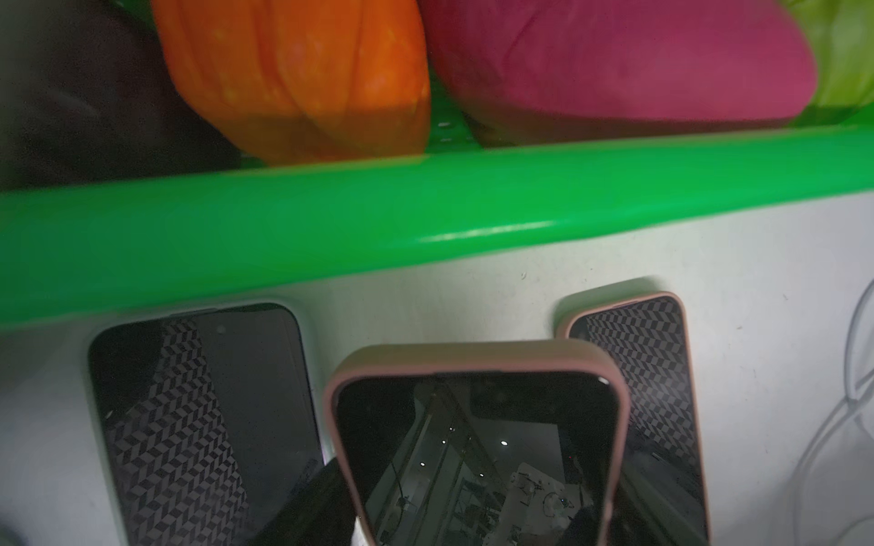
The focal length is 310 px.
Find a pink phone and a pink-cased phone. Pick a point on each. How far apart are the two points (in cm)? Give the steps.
Pink phone: at (493, 401), depth ≈ 6.9 cm
Pink-cased phone: at (553, 355), depth ≈ 6.6 cm
Offset in the image plane ≈ 1.6 cm
Depth offset = 6.9 − 6.6 = 0.3 cm
Straight-line distance = √(offset in the image plane² + depth offset²) = √(1.6² + 0.3²) = 1.6 cm
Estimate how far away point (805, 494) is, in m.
0.209
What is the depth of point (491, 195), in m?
0.053
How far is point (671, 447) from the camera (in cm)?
17.4
